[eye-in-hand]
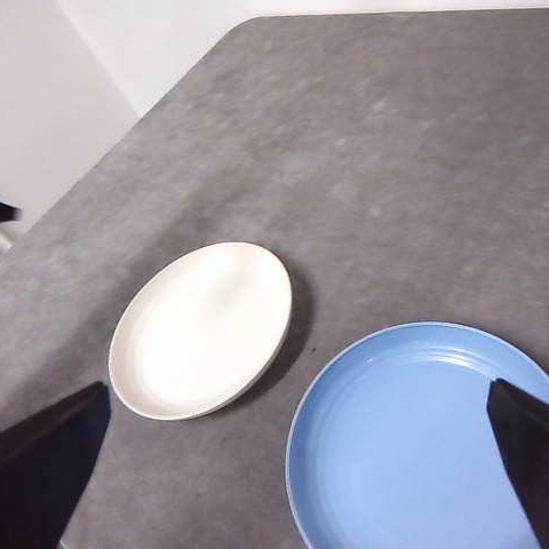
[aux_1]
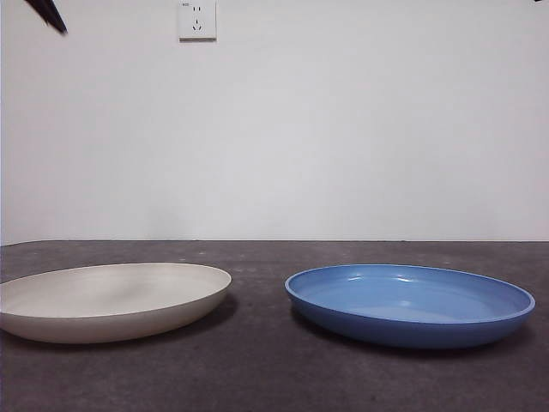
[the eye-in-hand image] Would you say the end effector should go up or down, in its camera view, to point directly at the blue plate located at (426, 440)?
Down

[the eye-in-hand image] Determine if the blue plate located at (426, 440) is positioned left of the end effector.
No

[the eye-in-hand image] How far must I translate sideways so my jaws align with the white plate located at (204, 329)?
9 cm left

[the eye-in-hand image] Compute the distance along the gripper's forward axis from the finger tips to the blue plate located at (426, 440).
20 cm

